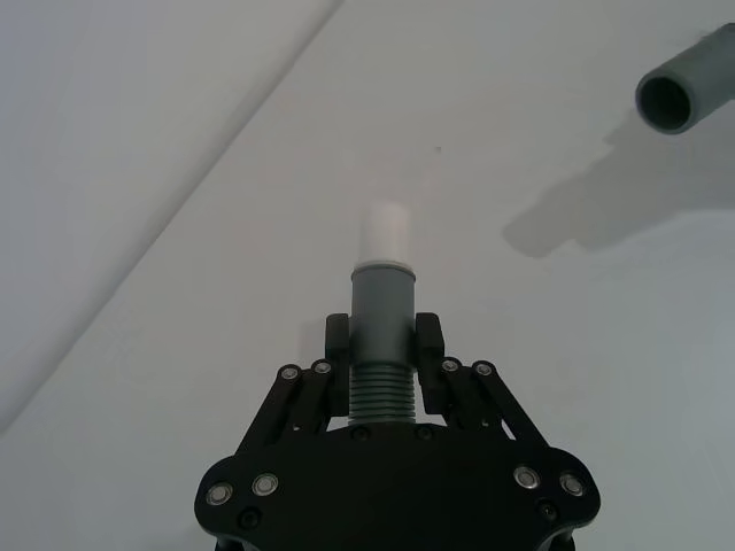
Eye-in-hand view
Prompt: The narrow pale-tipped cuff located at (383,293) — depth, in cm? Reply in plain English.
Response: The camera is separated from the narrow pale-tipped cuff located at (383,293) by 15.0 cm.

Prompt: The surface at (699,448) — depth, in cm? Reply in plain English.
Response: The camera is separated from the surface at (699,448) by 18.0 cm.

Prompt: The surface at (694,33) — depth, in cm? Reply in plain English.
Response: The camera is separated from the surface at (694,33) by 29.4 cm.

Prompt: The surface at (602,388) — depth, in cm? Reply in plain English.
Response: The camera is separated from the surface at (602,388) by 19.6 cm.

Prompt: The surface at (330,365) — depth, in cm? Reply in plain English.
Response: The camera is separated from the surface at (330,365) by 13.9 cm.

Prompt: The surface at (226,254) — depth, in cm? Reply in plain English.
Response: The camera is separated from the surface at (226,254) by 25.6 cm.

